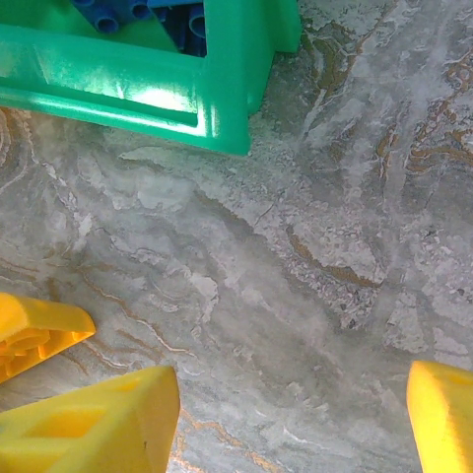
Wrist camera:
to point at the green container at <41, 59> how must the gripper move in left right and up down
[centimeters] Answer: left by 8.4 centimeters / up by 7.1 centimeters
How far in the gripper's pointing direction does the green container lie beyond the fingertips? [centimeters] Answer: about 7.3 centimeters
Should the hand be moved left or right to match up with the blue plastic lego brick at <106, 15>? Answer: left
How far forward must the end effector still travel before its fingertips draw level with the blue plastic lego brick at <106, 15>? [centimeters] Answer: about 11.6 centimeters
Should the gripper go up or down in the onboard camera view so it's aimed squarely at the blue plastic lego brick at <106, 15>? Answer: up
